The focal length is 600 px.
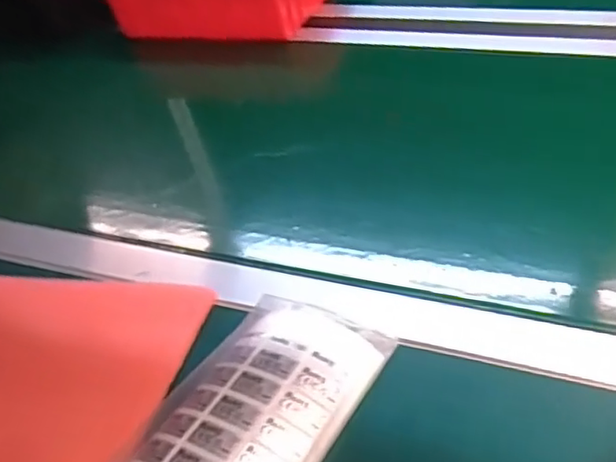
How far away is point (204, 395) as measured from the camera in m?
0.40

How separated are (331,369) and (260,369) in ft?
0.15

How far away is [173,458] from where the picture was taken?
14.26 inches

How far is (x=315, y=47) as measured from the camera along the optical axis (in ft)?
2.87

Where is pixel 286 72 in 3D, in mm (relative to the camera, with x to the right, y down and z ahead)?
(-26, -242, 929)

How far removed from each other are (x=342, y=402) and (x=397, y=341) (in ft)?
0.20

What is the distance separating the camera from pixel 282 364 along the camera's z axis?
1.292 feet

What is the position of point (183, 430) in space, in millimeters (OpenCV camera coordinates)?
(-70, 119, 378)

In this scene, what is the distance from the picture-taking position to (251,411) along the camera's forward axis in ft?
1.23

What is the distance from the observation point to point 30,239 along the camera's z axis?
0.74 m

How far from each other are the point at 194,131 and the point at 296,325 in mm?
789

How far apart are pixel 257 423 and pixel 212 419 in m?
0.03

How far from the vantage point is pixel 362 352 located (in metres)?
0.40

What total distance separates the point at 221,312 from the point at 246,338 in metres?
0.06

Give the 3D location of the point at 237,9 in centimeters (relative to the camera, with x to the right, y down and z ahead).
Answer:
(-8.9, -30.5, 85.2)

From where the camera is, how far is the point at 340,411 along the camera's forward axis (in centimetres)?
37.6

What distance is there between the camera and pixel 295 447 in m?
0.36
